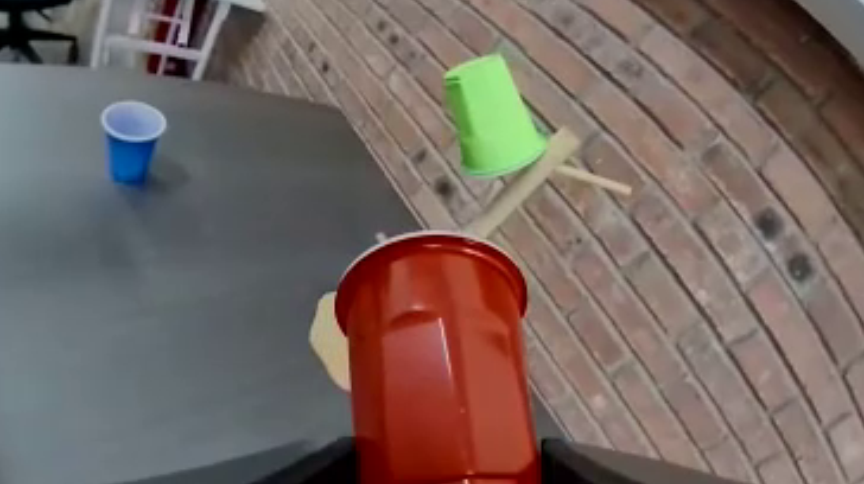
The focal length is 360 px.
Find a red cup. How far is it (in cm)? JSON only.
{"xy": [433, 383], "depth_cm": 8.5}
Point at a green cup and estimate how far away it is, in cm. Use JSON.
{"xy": [492, 117], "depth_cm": 25.0}
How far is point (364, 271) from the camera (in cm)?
10.4
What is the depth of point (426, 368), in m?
0.087
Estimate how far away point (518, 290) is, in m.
0.111
